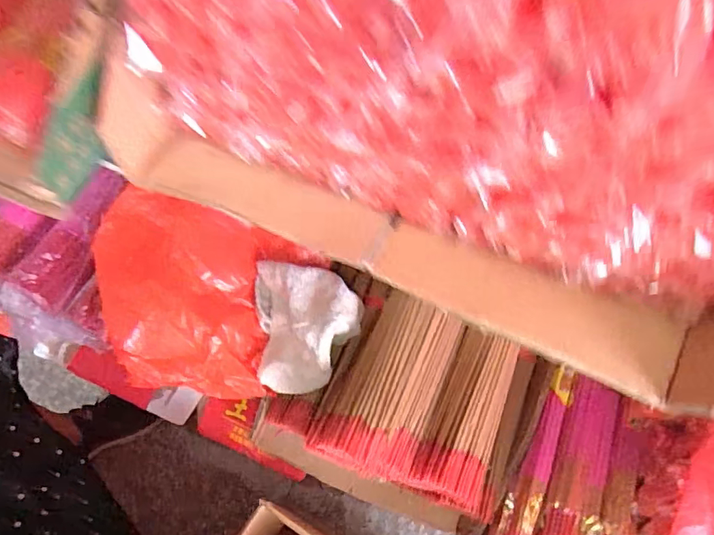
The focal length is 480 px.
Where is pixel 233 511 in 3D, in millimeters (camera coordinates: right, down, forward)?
(-220, 435, 785)

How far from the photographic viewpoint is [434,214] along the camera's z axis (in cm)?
23.2

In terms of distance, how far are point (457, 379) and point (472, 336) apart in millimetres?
56

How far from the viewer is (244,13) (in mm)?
173

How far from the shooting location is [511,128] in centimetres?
16.9

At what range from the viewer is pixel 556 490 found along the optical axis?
0.568m

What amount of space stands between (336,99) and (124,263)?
0.450 metres

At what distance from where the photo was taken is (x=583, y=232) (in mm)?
196

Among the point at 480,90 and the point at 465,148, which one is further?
the point at 465,148

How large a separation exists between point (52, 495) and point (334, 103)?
49.8 centimetres

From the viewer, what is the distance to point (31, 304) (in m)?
0.607

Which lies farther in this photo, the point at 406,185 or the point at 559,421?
the point at 559,421

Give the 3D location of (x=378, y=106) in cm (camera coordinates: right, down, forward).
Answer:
(0.7, -5.9, 18.8)

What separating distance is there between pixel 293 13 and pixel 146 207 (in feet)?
1.632

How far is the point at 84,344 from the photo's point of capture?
709 millimetres

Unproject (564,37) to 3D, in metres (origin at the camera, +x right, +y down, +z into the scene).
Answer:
(0.050, -0.056, 0.133)

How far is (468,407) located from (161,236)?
436mm

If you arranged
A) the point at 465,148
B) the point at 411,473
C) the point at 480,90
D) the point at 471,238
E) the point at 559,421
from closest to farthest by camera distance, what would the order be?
the point at 480,90 < the point at 465,148 < the point at 471,238 < the point at 411,473 < the point at 559,421

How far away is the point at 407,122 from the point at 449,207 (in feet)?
0.165

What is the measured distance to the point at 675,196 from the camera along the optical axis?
0.168 m

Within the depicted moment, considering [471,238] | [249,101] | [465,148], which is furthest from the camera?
[471,238]

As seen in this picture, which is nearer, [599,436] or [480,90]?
[480,90]

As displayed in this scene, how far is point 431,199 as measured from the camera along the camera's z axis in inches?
8.83
